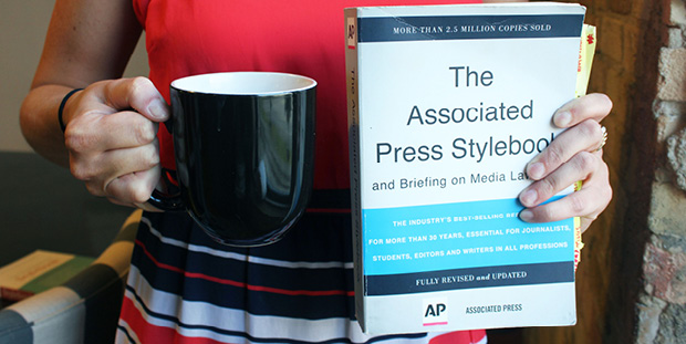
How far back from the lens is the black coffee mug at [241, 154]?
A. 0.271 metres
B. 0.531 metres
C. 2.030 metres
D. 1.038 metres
B
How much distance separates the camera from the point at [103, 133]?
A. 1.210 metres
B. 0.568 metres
B
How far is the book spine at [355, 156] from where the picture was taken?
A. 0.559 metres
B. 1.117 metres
A
